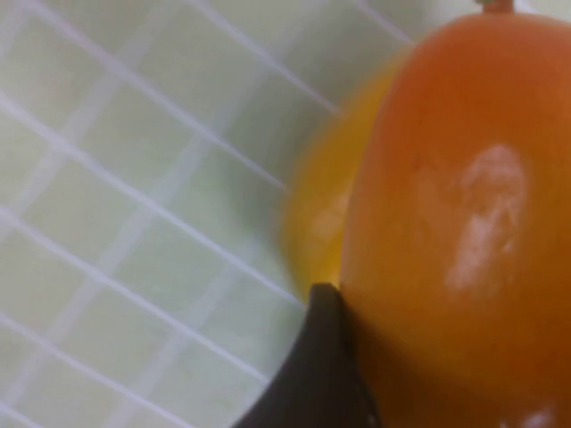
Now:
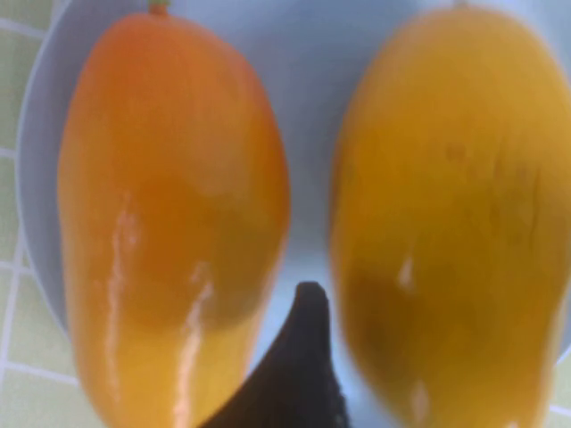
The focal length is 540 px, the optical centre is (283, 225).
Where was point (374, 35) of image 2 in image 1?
out of view
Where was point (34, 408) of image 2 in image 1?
out of view
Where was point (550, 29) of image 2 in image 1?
out of view
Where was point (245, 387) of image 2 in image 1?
on the gripper
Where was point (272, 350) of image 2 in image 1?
on the gripper
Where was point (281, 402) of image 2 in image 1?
on the gripper
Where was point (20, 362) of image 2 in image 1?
out of view
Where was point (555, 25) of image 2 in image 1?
out of view
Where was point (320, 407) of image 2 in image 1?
on the gripper
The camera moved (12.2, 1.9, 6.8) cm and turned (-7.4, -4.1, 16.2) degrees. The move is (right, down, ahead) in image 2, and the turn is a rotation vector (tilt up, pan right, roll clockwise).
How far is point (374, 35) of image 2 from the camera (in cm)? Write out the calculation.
Match in image 1: out of view, so can't triangulate
Depth by eye ≈ 16.9 cm
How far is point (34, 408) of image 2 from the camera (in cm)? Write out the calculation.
Match in image 1: out of view, so can't triangulate
Depth by eye ≈ 20.3 cm
